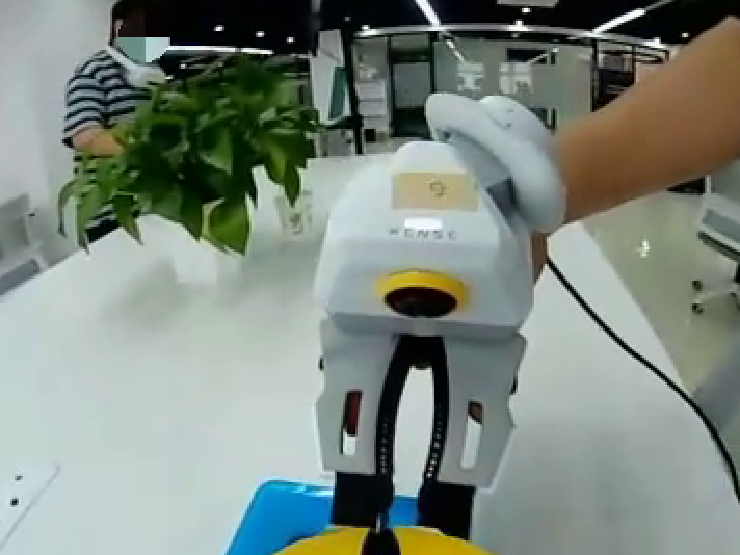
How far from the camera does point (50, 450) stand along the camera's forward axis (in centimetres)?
32.2

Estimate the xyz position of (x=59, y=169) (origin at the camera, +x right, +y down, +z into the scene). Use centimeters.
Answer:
(-216.7, -83.0, 246.3)

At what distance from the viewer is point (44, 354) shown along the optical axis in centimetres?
49.6

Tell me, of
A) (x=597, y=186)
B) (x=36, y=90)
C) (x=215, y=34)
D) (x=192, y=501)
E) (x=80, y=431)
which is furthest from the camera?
(x=215, y=34)

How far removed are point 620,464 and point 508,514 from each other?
102 millimetres

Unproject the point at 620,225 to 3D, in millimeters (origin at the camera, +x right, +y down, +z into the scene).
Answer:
(2080, -487, 3240)

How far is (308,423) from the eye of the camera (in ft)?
1.162

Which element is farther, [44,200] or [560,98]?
[560,98]

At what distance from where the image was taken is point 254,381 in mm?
413

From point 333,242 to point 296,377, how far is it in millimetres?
311

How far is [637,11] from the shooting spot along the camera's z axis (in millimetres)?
4249

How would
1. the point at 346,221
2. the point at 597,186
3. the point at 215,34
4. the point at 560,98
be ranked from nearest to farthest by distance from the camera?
the point at 346,221
the point at 597,186
the point at 215,34
the point at 560,98

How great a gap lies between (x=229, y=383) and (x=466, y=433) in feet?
1.023

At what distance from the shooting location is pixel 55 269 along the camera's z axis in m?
0.866

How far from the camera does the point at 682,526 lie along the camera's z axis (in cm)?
20.6

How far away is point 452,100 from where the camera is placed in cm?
14.1

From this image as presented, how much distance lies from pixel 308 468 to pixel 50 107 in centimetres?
332.2

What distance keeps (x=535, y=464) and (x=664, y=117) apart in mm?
251

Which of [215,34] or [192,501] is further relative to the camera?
[215,34]

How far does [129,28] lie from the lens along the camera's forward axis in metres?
1.123

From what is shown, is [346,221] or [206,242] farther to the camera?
[206,242]

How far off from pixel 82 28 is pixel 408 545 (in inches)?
149.10

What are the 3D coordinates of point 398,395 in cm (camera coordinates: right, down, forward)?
(1.2, 5.0, 18.2)
